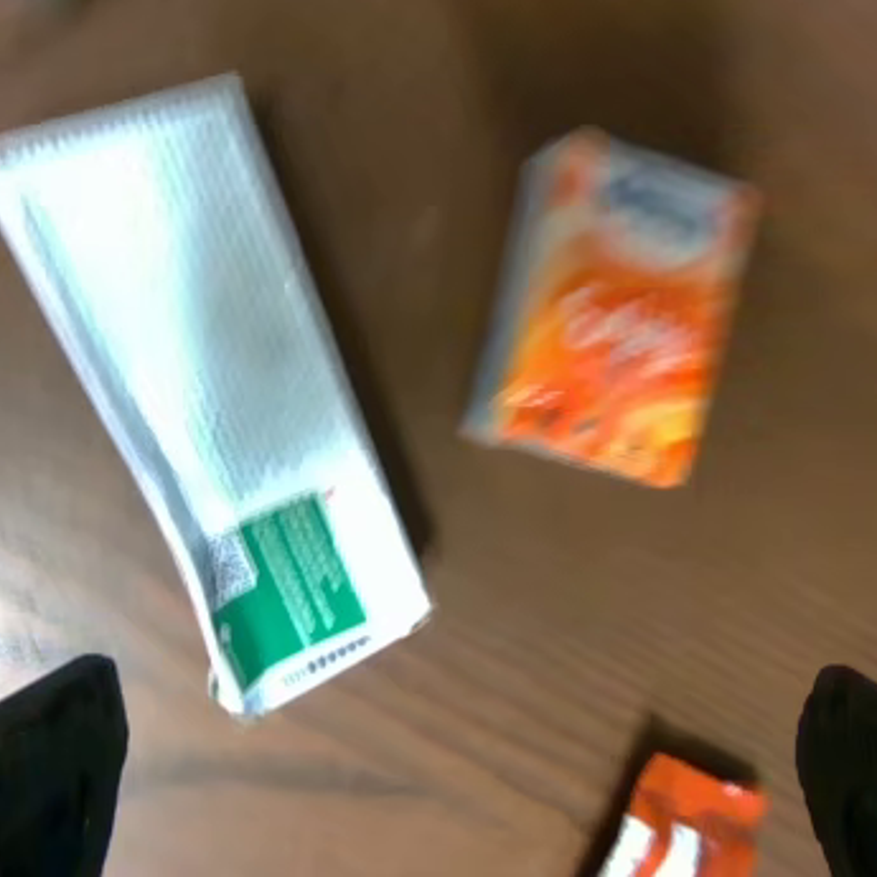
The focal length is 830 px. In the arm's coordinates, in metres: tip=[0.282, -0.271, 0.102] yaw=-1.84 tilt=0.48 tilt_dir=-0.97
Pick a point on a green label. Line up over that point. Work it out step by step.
Green label: pixel (285, 606)
Where the gripper would land: (319, 538)
Error right in the image ≈ -0.008 m
Error up in the image ≈ -0.014 m
Image right, in the arm's axes = (cos(yaw), sin(yaw)) = (cos(-1.84), sin(-1.84)) = (-0.266, -0.964)
Image up, in the arm's axes = (-sin(yaw), cos(yaw)) = (0.964, -0.266)
Move = error right * image right + error up * image up = -0.008 * (-0.266, -0.964) + (-0.014) * (0.964, -0.266) = (-0.011, 0.011) m
Target = tip + move = (0.282, -0.271) + (-0.011, 0.011) = (0.271, -0.260) m
Distance to move = sqrt((-0.011)^2 + 0.011^2) = 0.016 m
Lined up before the move (within 0.02 m)? 0.016 < 0.02, so yes
